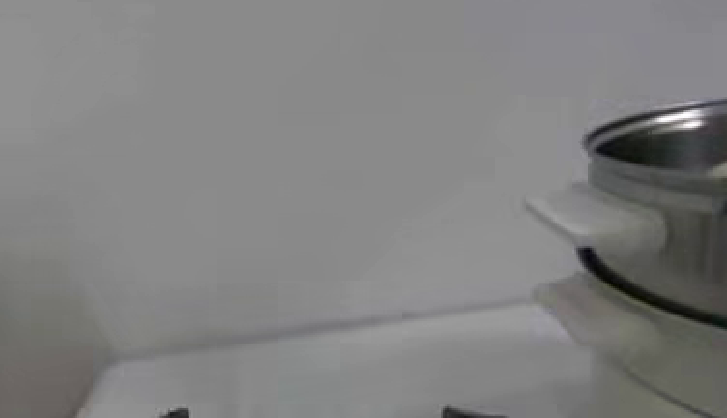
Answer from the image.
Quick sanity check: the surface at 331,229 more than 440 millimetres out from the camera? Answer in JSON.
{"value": true}

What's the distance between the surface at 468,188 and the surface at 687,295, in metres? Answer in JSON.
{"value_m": 0.365}

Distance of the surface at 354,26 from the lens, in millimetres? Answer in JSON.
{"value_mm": 636}

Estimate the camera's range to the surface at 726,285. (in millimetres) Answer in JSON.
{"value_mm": 320}

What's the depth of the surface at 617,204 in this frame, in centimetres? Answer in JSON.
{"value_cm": 36.3}

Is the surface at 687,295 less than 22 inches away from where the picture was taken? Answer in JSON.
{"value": true}

